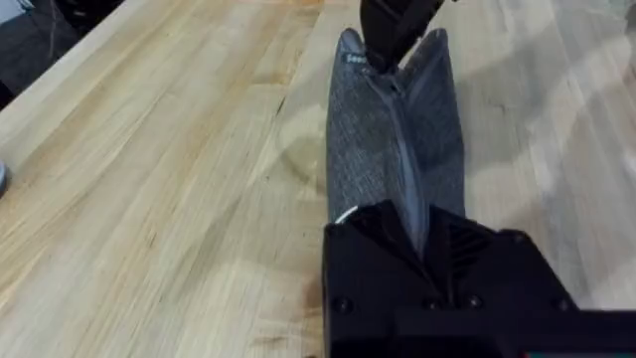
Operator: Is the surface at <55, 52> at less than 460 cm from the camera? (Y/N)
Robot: Y
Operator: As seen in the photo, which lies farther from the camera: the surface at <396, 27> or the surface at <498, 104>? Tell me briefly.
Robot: The surface at <498, 104> is farther.
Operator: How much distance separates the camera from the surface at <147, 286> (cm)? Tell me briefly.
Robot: The camera is 25.6 cm from the surface at <147, 286>.
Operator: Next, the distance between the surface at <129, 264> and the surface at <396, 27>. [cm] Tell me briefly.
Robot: approx 24.6 cm
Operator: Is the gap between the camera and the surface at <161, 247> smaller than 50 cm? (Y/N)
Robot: Y
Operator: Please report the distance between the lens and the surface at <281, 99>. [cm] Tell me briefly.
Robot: Estimated at 37.4 cm.
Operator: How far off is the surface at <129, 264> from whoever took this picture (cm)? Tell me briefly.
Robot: Roughly 26.8 cm.
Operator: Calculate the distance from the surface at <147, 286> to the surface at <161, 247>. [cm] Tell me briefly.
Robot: Looks like 3.1 cm.
